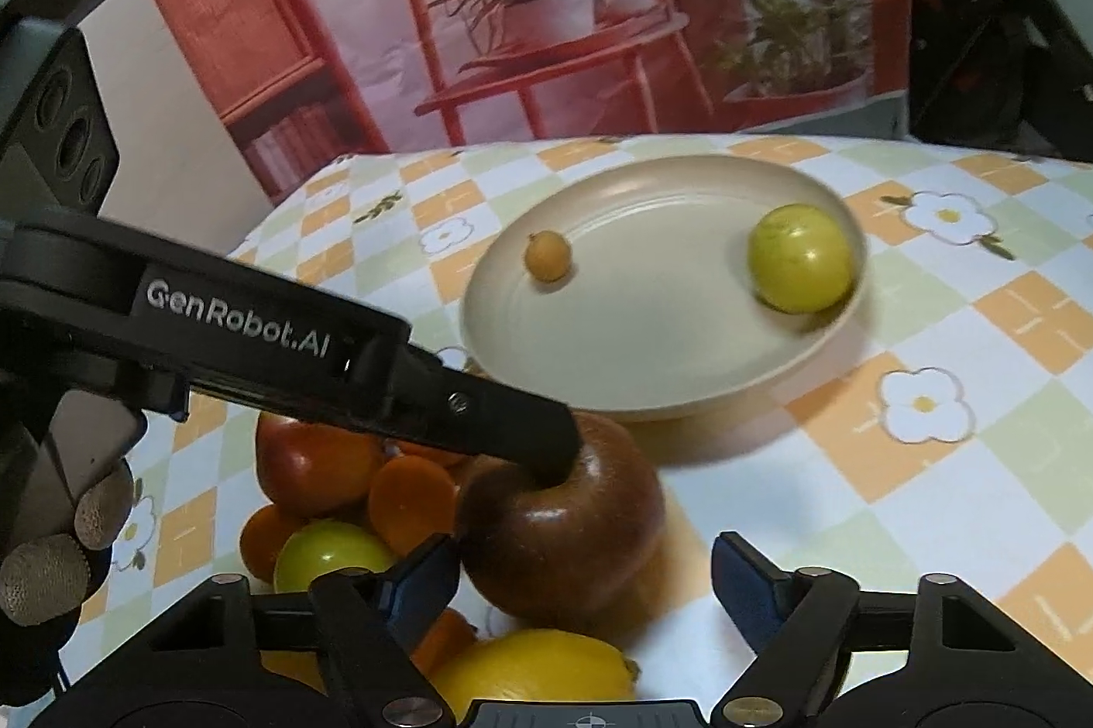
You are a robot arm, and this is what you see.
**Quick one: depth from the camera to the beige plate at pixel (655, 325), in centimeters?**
26 centimeters

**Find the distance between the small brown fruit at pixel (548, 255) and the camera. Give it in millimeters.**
295 millimeters

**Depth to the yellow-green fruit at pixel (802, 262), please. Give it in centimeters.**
22 centimeters

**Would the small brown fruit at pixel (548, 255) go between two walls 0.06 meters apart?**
yes

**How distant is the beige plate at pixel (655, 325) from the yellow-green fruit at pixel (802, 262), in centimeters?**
7 centimeters

